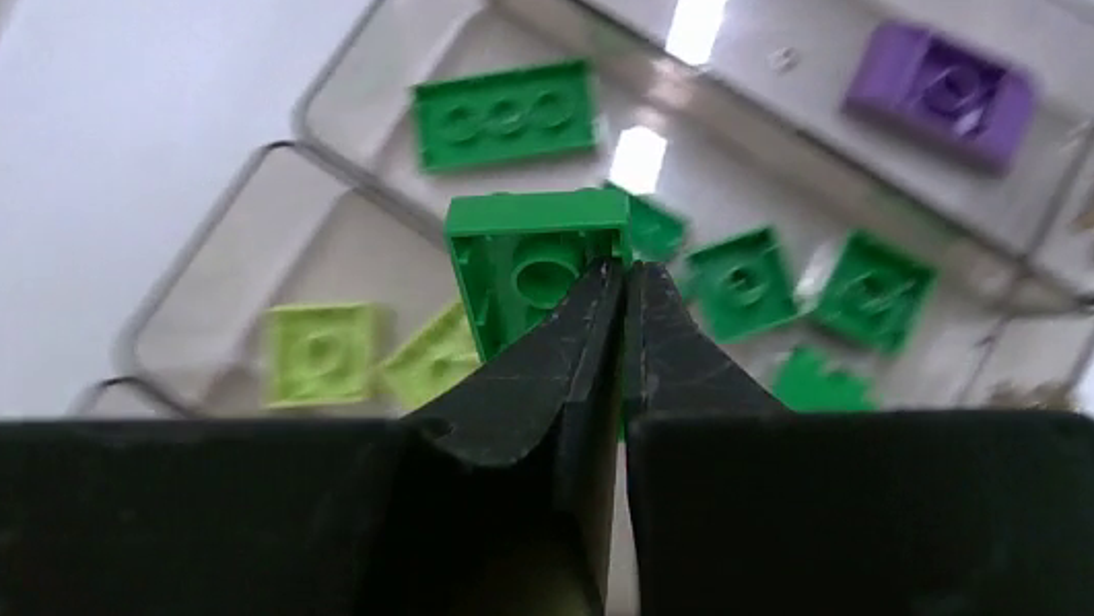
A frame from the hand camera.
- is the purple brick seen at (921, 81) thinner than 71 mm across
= yes
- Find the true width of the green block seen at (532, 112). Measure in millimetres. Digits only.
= 31
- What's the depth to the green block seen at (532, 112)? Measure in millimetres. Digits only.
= 280
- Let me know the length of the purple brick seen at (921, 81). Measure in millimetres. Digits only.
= 59
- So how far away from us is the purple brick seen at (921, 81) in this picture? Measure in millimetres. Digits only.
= 274
